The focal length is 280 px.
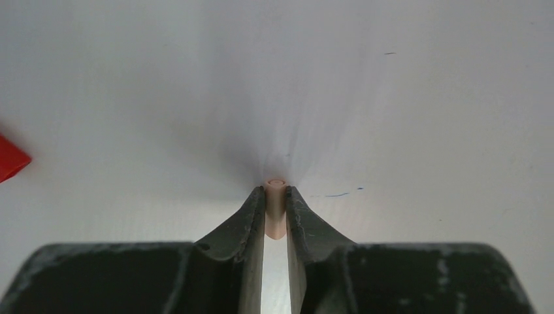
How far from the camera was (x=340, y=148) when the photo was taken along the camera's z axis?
0.479 ft

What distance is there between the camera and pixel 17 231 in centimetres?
13.9

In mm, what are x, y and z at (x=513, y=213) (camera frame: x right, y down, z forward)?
(150, 35, 177)

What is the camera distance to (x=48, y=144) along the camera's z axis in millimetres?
127

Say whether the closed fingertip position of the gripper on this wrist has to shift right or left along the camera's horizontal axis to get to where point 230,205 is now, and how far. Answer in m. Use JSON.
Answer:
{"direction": "left", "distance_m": 0.024}

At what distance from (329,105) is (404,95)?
0.128ft

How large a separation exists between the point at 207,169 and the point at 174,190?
0.79 inches

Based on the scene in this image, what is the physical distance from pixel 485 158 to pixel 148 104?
0.182 metres

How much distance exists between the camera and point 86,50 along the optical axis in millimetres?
116

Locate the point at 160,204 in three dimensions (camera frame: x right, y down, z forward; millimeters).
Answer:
(-61, 24, 144)

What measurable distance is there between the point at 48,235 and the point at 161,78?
10.1 cm

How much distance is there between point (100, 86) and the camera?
0.399 feet

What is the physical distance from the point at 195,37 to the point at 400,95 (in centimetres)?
10.1

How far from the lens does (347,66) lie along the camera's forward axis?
0.433ft

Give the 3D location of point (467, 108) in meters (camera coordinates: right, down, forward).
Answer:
(0.100, -0.026, 0.147)

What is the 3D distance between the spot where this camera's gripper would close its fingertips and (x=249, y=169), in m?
0.019

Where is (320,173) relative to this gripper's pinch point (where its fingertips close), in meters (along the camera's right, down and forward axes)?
(0.024, -0.010, 0.000)

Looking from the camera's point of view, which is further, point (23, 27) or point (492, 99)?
point (492, 99)

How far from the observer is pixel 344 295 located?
0.035m

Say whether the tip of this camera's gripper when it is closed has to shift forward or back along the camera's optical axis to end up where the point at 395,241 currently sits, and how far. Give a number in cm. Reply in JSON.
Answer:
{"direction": "forward", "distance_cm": 2.3}

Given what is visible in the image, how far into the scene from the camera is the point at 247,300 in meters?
0.069

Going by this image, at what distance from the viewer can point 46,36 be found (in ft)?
0.370

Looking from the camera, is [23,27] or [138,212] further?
[138,212]

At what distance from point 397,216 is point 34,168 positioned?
0.190 metres
